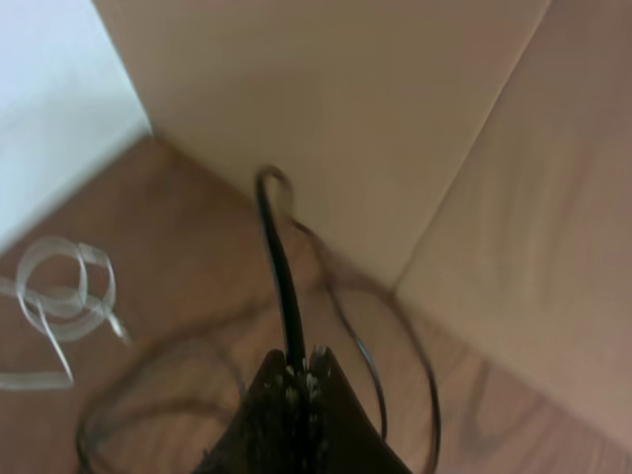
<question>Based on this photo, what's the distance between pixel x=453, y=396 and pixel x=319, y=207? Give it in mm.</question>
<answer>242 millimeters</answer>
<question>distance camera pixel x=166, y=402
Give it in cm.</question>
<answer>43.6 centimeters</answer>
